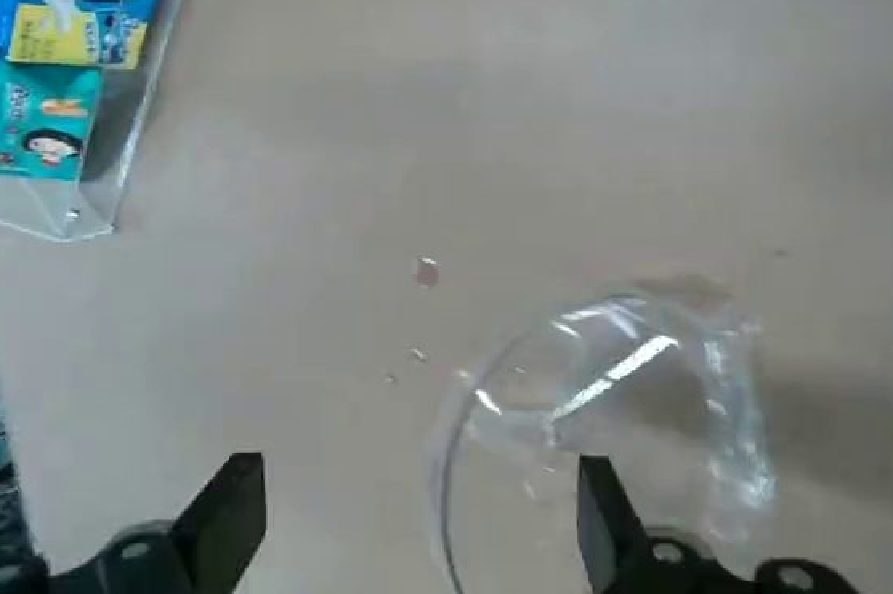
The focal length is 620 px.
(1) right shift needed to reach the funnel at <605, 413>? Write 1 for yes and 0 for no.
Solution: 1
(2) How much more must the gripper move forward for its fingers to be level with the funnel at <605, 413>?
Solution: 0.079 meters.
